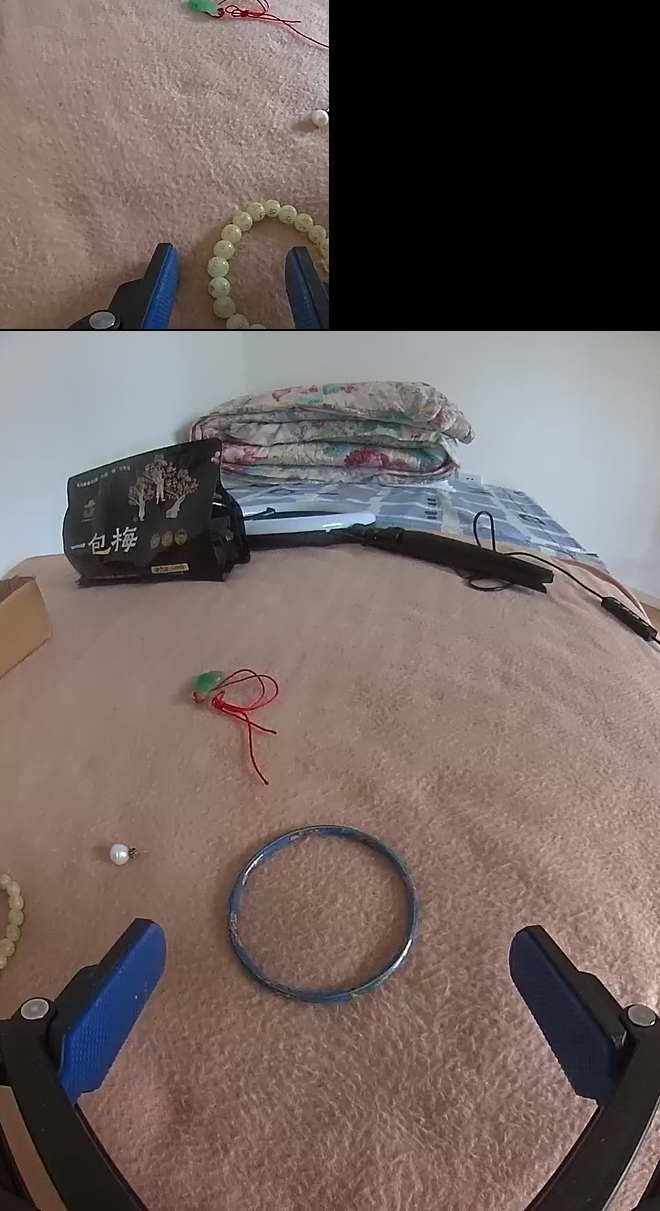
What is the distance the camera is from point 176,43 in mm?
202

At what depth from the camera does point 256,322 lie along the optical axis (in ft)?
0.38

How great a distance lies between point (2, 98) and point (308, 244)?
6.64 inches

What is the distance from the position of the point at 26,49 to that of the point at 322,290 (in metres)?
0.20

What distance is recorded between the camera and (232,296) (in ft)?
0.39

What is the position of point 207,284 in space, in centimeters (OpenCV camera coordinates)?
(1.5, 4.4, 12.3)

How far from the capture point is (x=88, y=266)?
0.13m

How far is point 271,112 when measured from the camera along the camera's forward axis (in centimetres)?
17.3

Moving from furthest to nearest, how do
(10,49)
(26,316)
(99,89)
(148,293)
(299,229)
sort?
1. (10,49)
2. (99,89)
3. (299,229)
4. (26,316)
5. (148,293)

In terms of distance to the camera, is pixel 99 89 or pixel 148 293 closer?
pixel 148 293

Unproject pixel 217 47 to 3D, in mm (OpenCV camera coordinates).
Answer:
(31, -71, 201)

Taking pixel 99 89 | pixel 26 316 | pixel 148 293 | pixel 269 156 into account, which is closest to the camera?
pixel 148 293

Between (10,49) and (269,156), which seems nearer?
(269,156)

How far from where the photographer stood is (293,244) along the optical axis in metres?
0.13

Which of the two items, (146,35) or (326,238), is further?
(146,35)

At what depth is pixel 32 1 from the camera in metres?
0.23

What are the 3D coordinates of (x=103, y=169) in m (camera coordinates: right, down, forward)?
(-0.027, 0.002, 0.150)

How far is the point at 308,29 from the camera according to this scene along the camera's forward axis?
0.726 feet

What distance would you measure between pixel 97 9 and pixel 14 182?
5.55 inches

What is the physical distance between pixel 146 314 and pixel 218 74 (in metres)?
0.14

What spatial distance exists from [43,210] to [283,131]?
11.8cm

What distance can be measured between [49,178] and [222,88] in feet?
0.33

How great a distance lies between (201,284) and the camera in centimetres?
12.2
